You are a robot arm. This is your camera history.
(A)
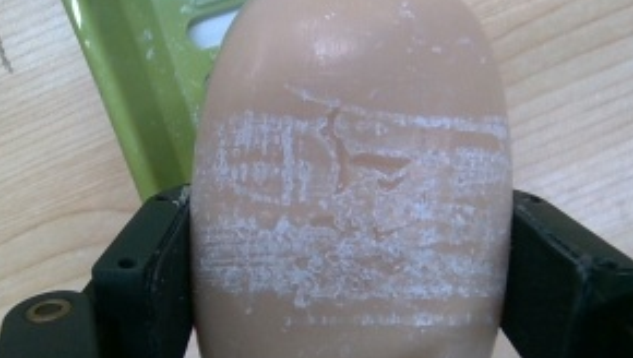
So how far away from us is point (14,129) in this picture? about 0.169 m
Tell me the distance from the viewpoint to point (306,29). about 0.070 m
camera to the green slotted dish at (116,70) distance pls about 0.134 m
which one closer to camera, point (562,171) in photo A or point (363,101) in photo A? point (363,101) in photo A
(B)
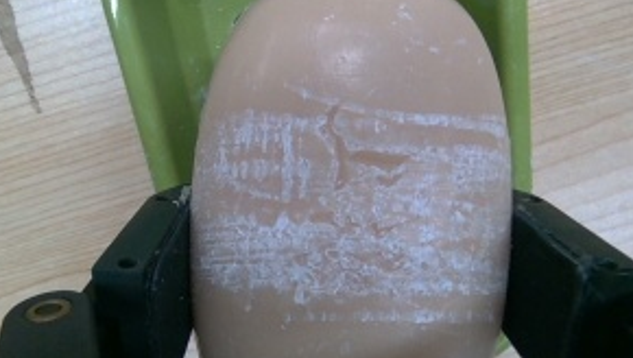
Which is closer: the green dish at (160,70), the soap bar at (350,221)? the soap bar
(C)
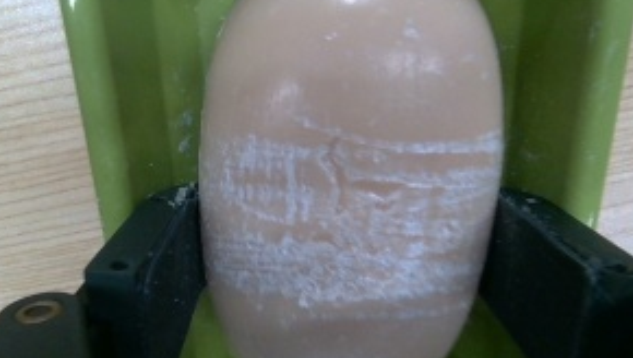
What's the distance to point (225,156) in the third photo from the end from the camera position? about 0.069 m
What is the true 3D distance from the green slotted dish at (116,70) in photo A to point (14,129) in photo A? about 0.066 m
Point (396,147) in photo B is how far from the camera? about 0.067 m
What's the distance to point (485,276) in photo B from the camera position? about 0.074 m
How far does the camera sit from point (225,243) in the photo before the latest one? about 0.069 m
